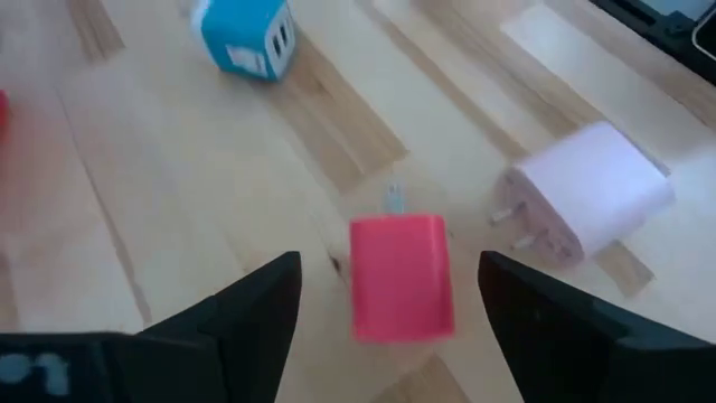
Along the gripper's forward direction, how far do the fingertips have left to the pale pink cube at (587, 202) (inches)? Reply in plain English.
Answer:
For the fingertips to be even with the pale pink cube at (587, 202), the arm must advance 0.9 inches.
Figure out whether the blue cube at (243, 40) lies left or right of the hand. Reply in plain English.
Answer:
In the photo, the blue cube at (243, 40) is found to the left of the gripper.
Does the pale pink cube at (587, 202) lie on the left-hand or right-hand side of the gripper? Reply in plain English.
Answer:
From the hand's current position, the pale pink cube at (587, 202) is to the right.
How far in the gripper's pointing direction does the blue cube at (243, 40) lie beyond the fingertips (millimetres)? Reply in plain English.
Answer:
The axial distance from the jaws to the blue cube at (243, 40) is 88 millimetres.
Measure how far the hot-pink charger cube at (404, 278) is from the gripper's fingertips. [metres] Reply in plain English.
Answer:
The Euclidean distance from the gripper fingertips to the hot-pink charger cube at (404, 278) is 0.004 metres.
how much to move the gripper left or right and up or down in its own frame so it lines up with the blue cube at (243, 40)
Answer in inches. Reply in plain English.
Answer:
In the gripper frame, pointing the fingers straight at the blue cube at (243, 40) calls for a shift of 2.6 inches left and 2.8 inches up.
